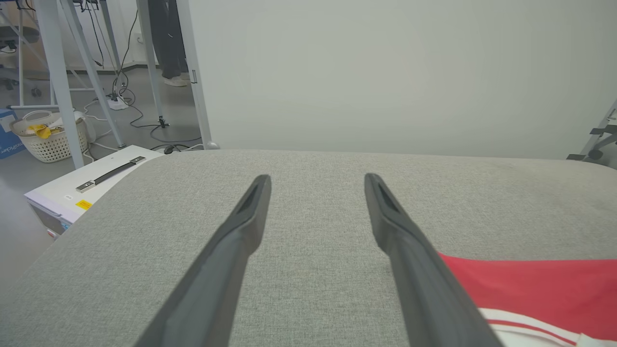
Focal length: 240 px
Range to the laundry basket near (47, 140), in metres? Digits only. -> 0.867
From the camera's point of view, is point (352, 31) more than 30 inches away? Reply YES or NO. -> NO.
